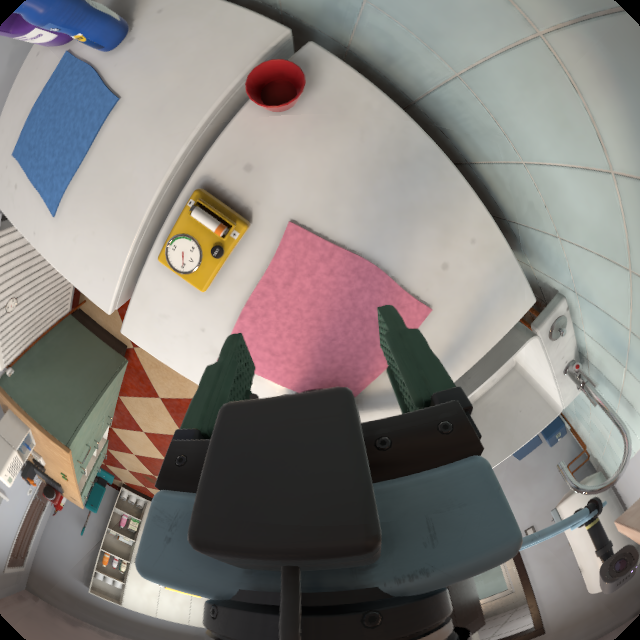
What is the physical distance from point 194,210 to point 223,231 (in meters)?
0.046

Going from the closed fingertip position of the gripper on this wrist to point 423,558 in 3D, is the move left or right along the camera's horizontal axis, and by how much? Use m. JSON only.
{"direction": "right", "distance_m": 0.025}

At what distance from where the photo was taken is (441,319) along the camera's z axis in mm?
413

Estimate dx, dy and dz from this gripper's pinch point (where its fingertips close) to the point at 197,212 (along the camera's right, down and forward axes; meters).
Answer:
(-0.143, -0.141, 0.116)

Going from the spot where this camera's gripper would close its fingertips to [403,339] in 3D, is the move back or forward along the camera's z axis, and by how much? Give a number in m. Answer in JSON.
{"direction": "back", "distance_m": 0.042}

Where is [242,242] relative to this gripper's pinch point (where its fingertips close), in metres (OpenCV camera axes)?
(-0.101, -0.118, 0.179)

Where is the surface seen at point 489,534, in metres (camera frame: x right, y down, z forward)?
(0.035, 0.044, 0.033)

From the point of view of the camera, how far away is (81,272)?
0.330 meters

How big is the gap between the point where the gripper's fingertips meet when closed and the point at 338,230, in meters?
0.224

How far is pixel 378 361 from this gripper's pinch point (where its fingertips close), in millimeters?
308

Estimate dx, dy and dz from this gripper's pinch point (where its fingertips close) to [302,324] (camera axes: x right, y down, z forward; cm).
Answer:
(-2.2, -0.5, 24.2)

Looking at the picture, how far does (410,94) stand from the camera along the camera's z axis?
0.991ft

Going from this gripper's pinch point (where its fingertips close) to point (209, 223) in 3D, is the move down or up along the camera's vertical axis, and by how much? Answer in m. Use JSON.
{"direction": "up", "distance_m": 0.127}

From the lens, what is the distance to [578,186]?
17.2cm

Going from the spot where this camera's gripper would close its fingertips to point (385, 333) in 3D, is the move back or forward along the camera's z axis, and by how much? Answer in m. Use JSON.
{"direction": "back", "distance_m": 0.022}

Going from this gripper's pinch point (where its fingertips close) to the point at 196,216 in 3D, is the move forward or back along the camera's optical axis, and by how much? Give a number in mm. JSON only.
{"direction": "forward", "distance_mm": 118}

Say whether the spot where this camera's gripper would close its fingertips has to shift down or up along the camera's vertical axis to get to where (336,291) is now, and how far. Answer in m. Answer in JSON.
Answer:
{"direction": "up", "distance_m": 0.053}

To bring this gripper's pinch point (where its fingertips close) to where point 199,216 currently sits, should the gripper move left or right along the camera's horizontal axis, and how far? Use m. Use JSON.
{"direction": "left", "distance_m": 0.140}
